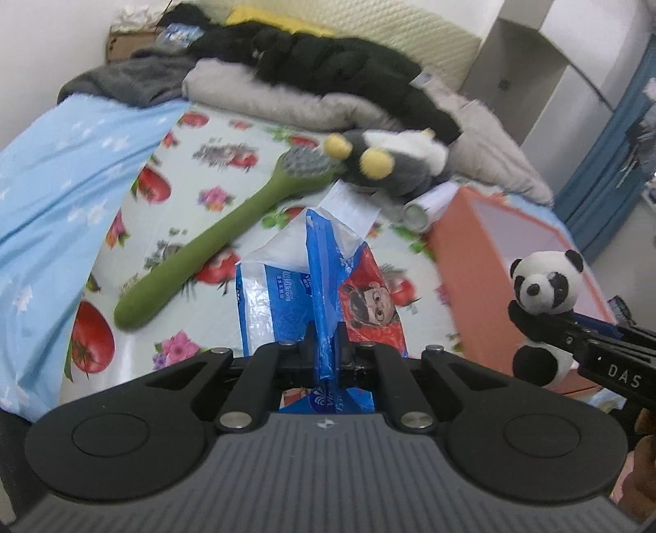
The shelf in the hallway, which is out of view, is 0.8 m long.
Q1. the white roll seen at 427,205 further than 30 cm from cam
Return a boolean.
A1. True

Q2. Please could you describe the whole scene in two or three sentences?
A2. The scene looks like a bedroom, with a bed covered in light blue and fruit-patterned fabric and a blue curtain on the right. Dark clothing and grey bedding are heaped towards the padded headboard, and a few items are spread out in front of them. A black gripper in the foreground holds a plastic packet.

Q3. Depth-wise, how much farther is the point seen at 349,205 than the long green plush brush seen at 213,246, in cm?
A3. ~16.7 cm.

Q4. Out of the surface at 439,176 and the orange box seen at 472,271, which is closer in?
A4. The orange box seen at 472,271.

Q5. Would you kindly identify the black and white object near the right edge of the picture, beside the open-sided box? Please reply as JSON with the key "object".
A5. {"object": "panda soft toy"}

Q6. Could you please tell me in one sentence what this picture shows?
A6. A black gripper is holding a blue and red plastic packet above a bed with a fruit-print sheet, a green brush-like object, soft toys and piled bedding and clothes.

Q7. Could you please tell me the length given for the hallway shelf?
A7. It is 0.8 m.

